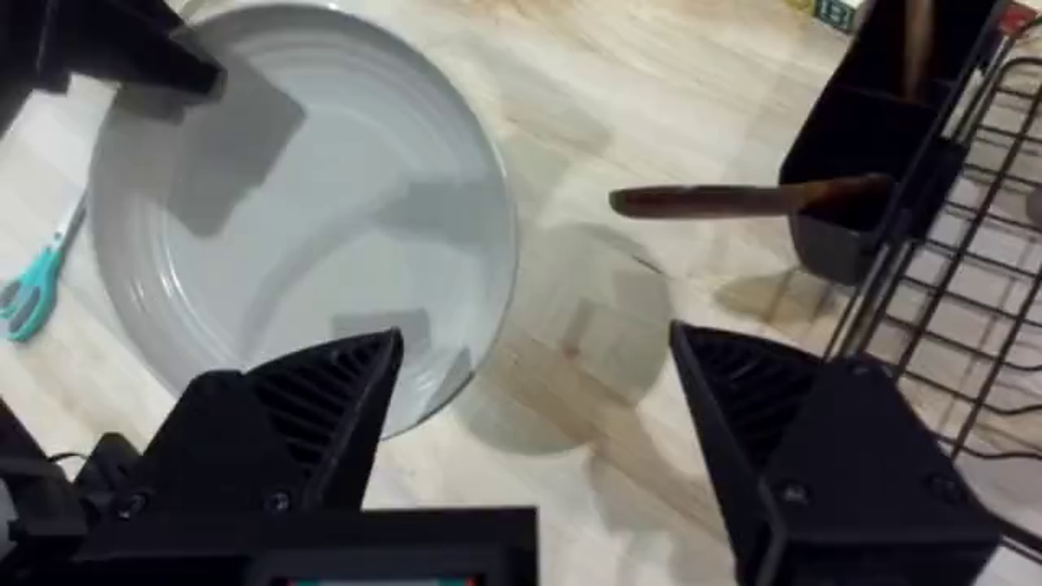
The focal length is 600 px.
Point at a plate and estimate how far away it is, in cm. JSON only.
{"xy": [305, 222], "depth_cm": 25.5}
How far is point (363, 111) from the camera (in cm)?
23.7
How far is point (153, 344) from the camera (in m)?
0.252
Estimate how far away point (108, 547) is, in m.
0.102
